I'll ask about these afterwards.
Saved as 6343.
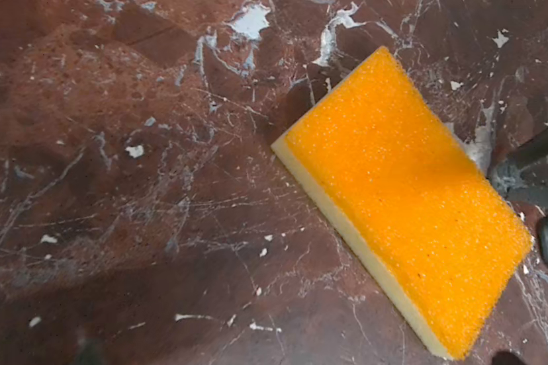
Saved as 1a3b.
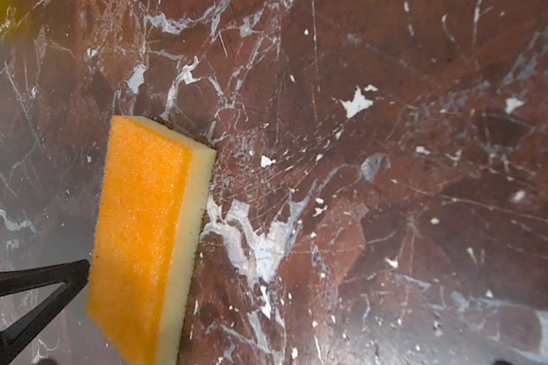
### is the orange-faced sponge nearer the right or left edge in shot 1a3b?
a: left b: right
a

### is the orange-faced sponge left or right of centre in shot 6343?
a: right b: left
a

